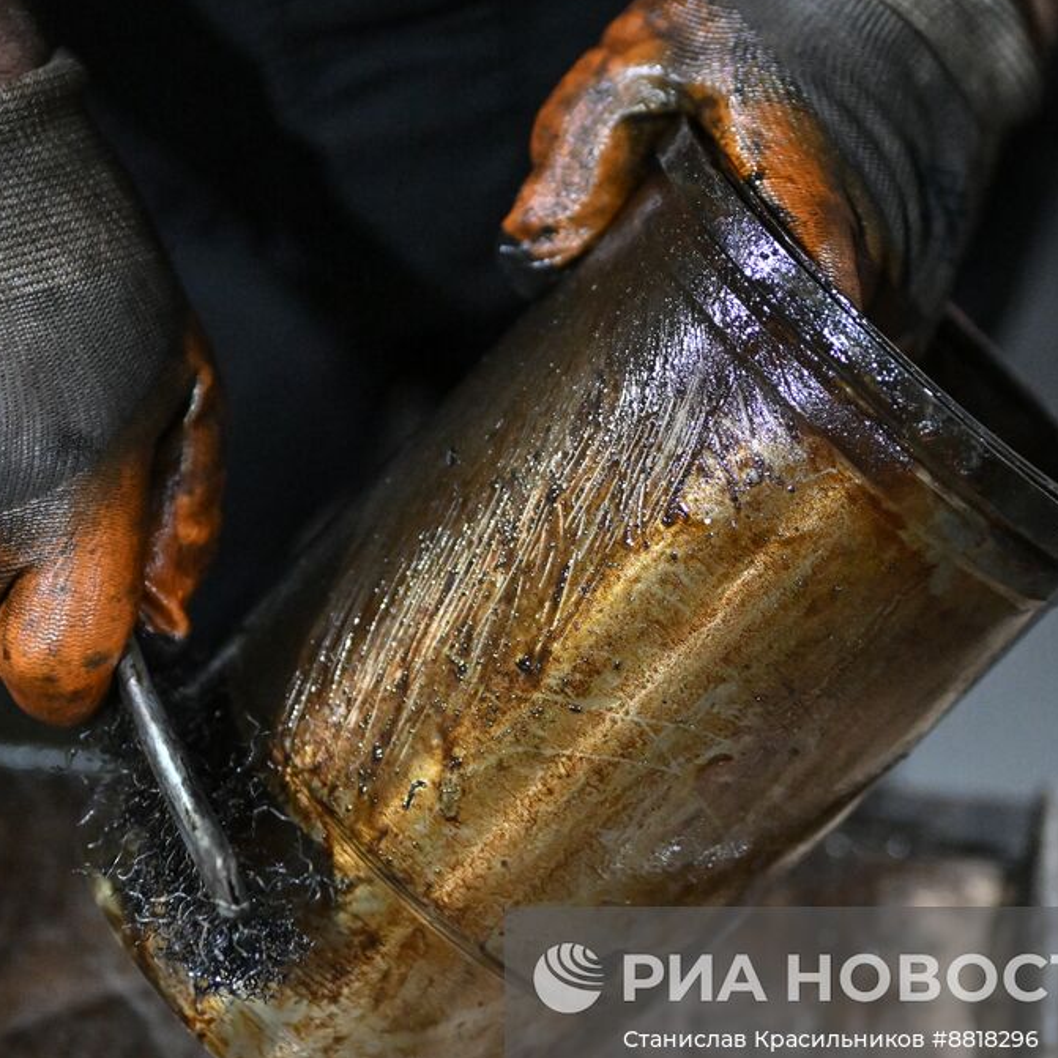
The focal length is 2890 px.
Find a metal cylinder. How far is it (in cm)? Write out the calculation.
Location: (588, 661)
Edge pixels: (191, 1024), (968, 325)
Span in the image = sqrt((968 - 191)^2 + (1024 - 325)^2) = 1045 px
Actual span: about 25.8 cm
Distance from the camera = focal length * actual span / span in the image = 2890 * 25.8 / 1045 = 71.4 cm
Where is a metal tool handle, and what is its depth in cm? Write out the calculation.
Location: (178, 786)
Edge pixels: (123, 653), (235, 915)
Span in the image = sqrt((235 - 123)^2 + (915 - 653)^2) = 285 px
Actual span: about 7.2 cm
Distance from the camera = focal length * actual span / span in the image = 2890 * 7.2 / 285 = 73.0 cm
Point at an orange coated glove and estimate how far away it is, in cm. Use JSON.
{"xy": [0, 383], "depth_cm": 72.9}
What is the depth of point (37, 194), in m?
0.741
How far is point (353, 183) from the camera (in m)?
0.953
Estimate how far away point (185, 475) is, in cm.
77.6
